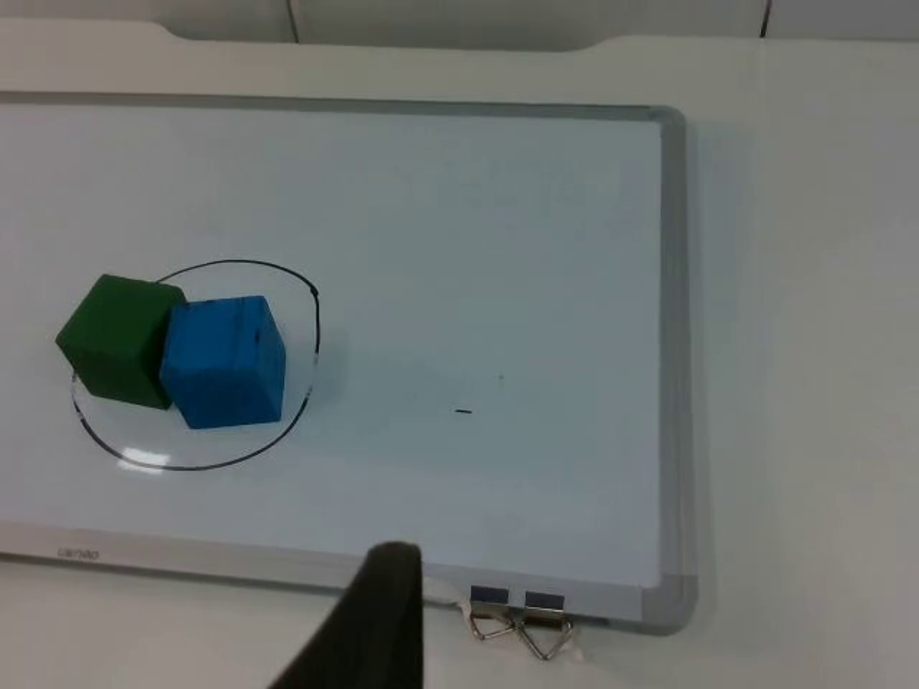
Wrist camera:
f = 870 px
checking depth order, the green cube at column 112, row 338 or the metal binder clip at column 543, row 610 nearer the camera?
the metal binder clip
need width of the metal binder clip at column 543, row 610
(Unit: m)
0.024 meters
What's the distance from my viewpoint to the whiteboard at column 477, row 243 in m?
0.556 meters
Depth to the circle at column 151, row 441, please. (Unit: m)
0.473 meters
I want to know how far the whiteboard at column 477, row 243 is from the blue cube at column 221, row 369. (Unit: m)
0.196 meters
